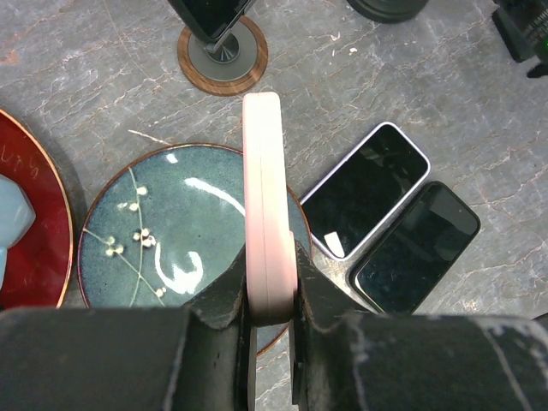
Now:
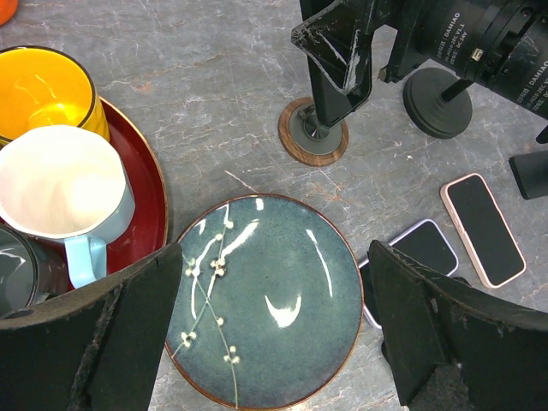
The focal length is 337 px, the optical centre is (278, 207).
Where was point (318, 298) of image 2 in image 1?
hidden
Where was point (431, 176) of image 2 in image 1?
[386, 67]
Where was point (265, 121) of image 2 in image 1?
[162, 57]
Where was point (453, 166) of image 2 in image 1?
[413, 45]
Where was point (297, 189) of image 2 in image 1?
[217, 128]
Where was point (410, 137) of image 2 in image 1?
[351, 24]
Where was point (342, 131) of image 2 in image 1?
[256, 42]
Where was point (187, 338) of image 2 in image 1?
hidden
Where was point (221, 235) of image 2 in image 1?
[136, 205]
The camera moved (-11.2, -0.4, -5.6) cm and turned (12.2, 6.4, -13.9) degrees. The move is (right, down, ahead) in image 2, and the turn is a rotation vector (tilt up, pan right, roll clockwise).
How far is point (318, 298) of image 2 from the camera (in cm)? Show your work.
Match in image 1: hidden, so can't triangulate
Depth by eye ≈ 36.8 cm
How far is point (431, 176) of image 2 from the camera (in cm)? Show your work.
Match in image 1: (386, 67)
Lens distortion: small
Without the rotation = (386, 67) rotated by (-12.2, -6.4, 13.9) degrees = (361, 170)
Disparity in x = 361 − 431 = -70 px
Pixels from centre = 361 − 278 = 83 px
Depth = (focal length × move right − pixels from centre × move ahead) ÷ disparity = (337 × (-11.2) − 83 × (-5.6)) ÷ (-70) = (-3774.4 − (-464.8)) ÷ (-70) = -3309.6 ÷ (-70) = 47.3 cm
